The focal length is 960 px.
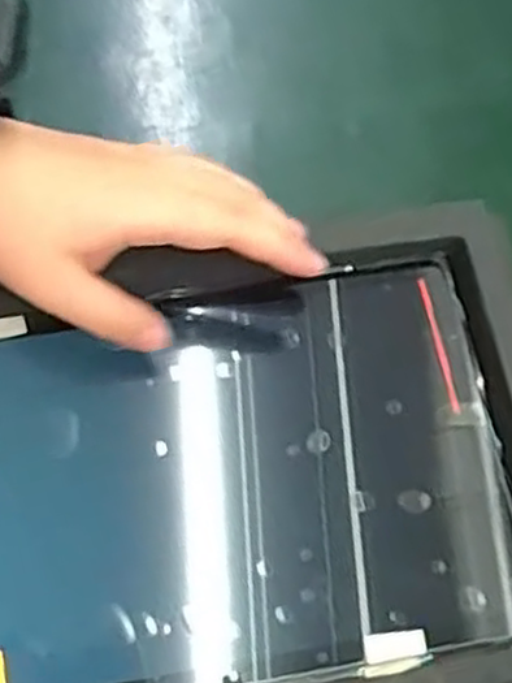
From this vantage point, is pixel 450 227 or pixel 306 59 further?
pixel 306 59

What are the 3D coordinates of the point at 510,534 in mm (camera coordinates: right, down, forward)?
(106, 81, 415)

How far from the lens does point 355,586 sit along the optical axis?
0.392 m

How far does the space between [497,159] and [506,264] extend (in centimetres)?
11.2

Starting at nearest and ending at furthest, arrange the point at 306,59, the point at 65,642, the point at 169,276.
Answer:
the point at 65,642 → the point at 169,276 → the point at 306,59

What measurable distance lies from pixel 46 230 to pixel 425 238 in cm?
17.1

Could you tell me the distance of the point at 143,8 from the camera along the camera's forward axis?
53.4cm

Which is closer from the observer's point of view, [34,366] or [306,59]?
[34,366]

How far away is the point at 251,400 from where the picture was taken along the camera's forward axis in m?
0.411

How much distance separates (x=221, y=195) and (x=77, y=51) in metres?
0.191

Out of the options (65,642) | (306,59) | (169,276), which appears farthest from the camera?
(306,59)

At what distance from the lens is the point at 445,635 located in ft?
1.283

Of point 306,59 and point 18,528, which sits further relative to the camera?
point 306,59

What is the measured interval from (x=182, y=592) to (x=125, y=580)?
24 mm

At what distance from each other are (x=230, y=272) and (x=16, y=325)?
9.6 cm

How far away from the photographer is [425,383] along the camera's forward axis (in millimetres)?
426

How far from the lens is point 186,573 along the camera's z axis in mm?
387

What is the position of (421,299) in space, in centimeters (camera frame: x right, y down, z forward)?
(7.4, -1.9, 43.9)

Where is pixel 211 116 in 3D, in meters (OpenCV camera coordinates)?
(-0.025, -0.121, 0.517)

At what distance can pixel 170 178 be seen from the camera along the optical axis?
1.209 ft

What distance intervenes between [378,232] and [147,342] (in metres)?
0.118

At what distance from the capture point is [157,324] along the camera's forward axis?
0.382 metres

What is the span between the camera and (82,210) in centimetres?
35.9
